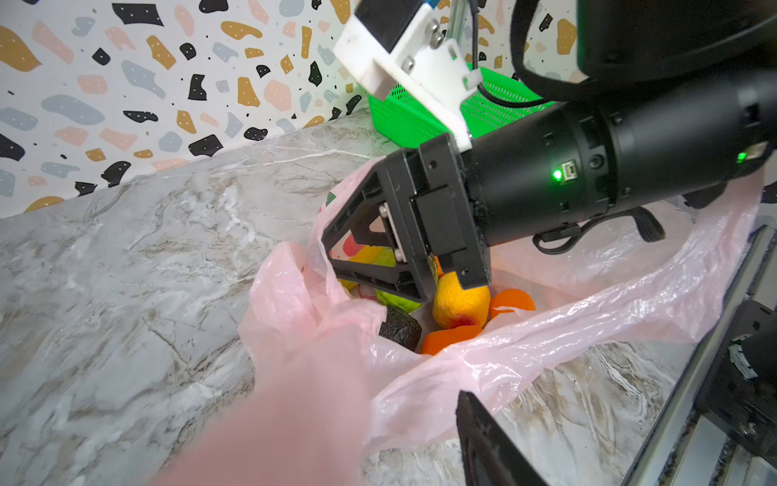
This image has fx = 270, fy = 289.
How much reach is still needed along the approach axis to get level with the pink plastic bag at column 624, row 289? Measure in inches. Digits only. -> 3.1
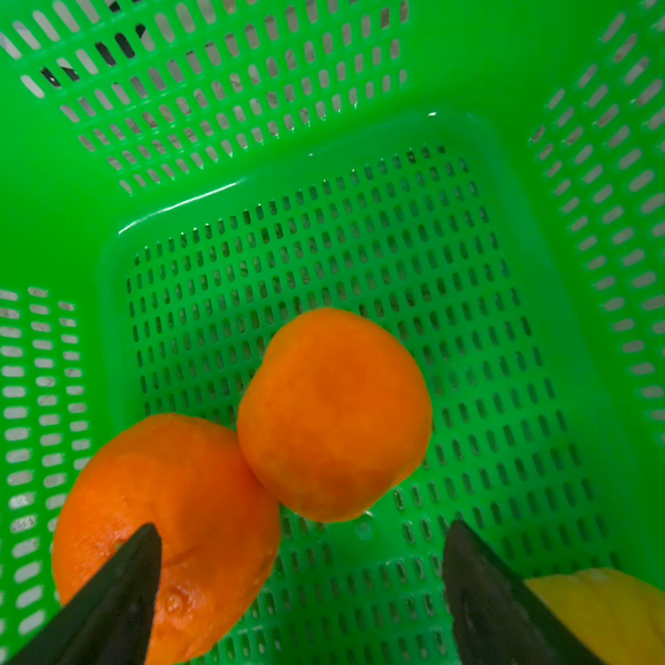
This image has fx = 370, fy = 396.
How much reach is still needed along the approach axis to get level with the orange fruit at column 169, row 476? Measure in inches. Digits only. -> 0.7
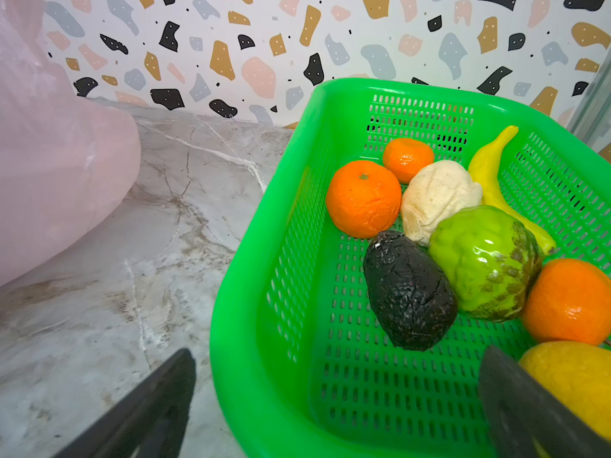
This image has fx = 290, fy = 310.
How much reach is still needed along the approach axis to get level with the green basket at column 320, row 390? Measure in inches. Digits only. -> 1.9
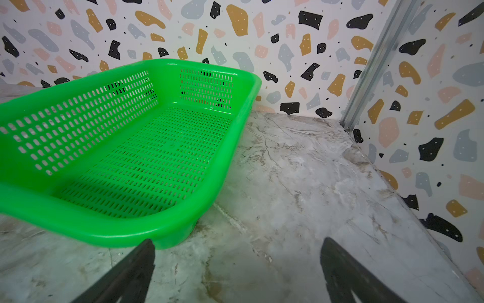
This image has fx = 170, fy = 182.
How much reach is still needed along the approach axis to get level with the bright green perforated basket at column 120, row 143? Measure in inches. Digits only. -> 8.4
